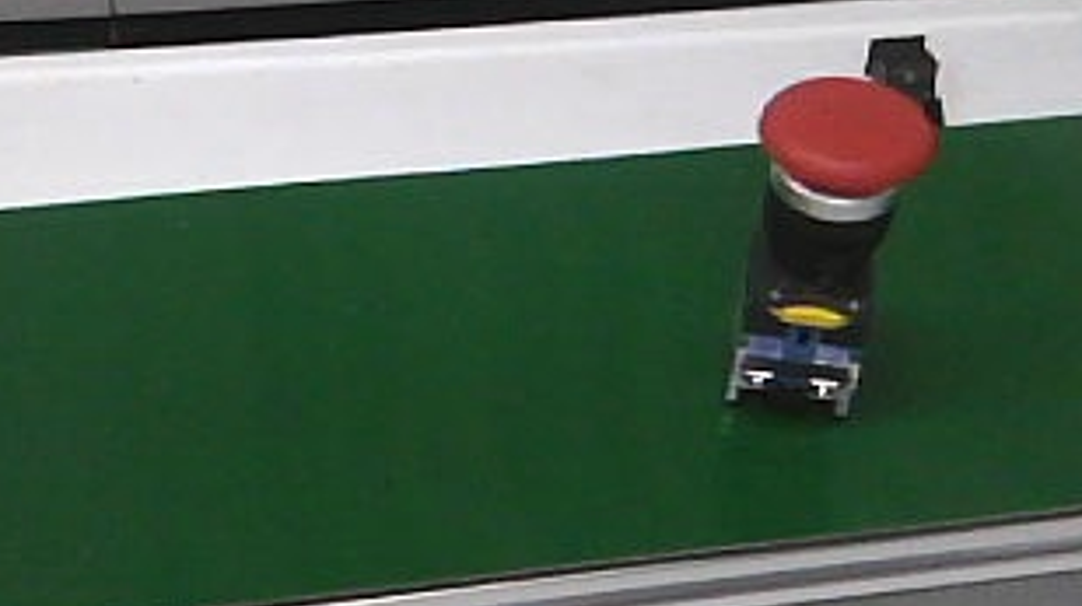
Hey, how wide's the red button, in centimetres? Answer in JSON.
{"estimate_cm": 3.7}
